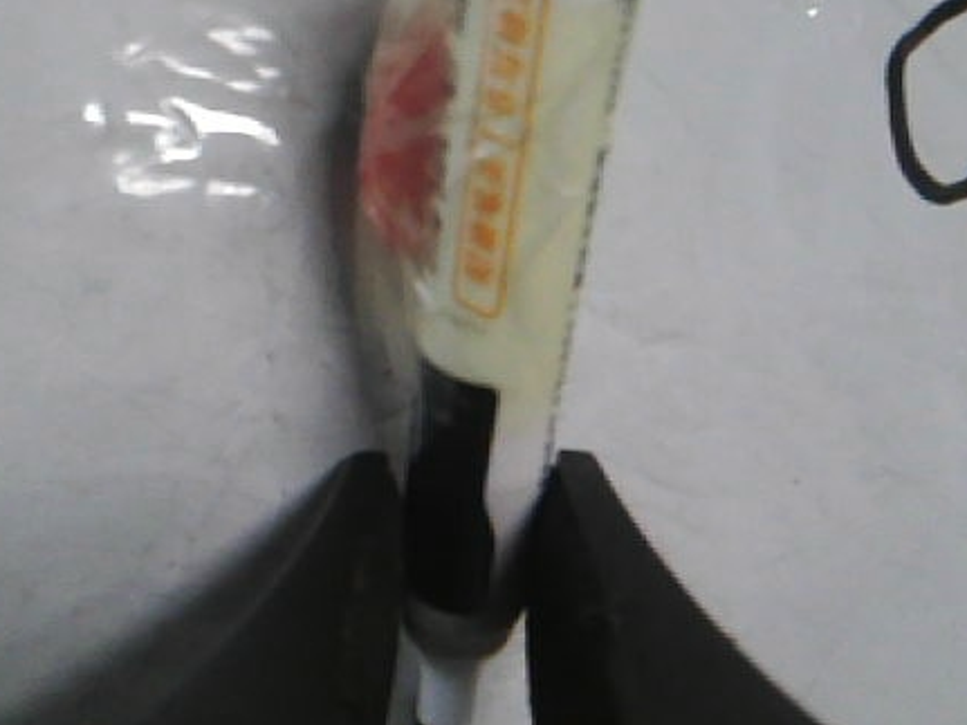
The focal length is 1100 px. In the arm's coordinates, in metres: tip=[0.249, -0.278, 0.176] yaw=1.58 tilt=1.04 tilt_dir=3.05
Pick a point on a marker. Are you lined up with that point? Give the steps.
Marker: at (503, 243)
Where the gripper would land if it went straight down: (468, 534)
Offset right in the picture ≈ -0.007 m (measured parallel to the ground, though from here the point appears right of the landing spot)
Offset up in the picture ≈ 0.005 m
Picture right, in the arm's axes = (cos(yaw), sin(yaw)) = (cos(1.58), sin(1.58)) = (-0.009, 1.000)
Picture up, in the arm's axes = (-sin(yaw), cos(yaw)) = (-1.000, -0.009)
Move = offset right · picture right + offset up · picture up = -0.007 · (-0.009, 1.000) + 0.005 · (-1.000, -0.009) = (-0.005, -0.007) m
New position = tip + move = (0.249, -0.278) + (-0.005, -0.007) = (0.244, -0.285) m
Length of the move = √((-0.005)² + (-0.007)²) = 0.009 m
Lined up (within 0.02 m)? 0.009 < 0.02, so yes
